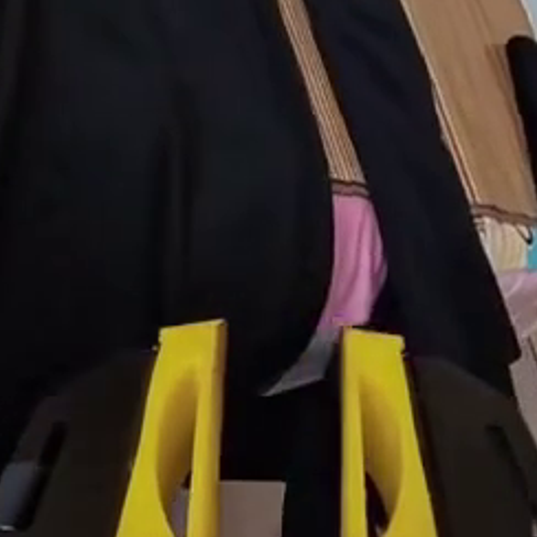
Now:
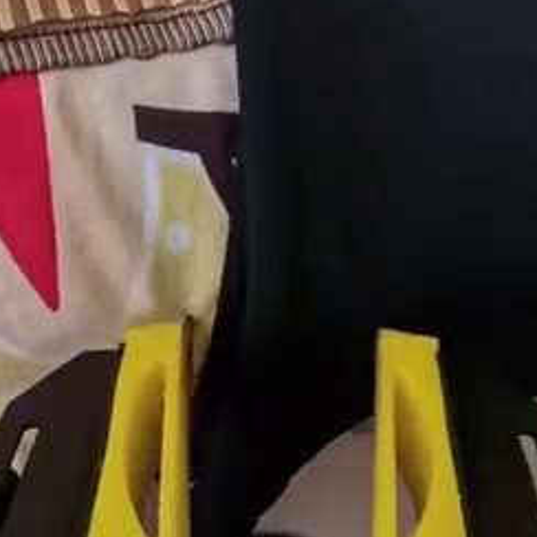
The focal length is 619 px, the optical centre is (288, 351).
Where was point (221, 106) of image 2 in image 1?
out of view
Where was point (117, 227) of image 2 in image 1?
out of view
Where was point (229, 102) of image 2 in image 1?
out of view
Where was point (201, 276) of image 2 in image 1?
out of view
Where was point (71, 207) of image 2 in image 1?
out of view
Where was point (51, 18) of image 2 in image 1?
out of view
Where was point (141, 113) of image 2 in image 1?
out of view
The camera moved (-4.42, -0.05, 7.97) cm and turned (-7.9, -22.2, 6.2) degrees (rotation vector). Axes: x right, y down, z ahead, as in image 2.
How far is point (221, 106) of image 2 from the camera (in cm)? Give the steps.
Same point in image 1: out of view, so can't triangulate
Depth by eye ≈ 22.6 cm
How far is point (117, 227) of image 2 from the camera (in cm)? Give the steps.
Same point in image 1: out of view, so can't triangulate
Depth by eye ≈ 21.2 cm
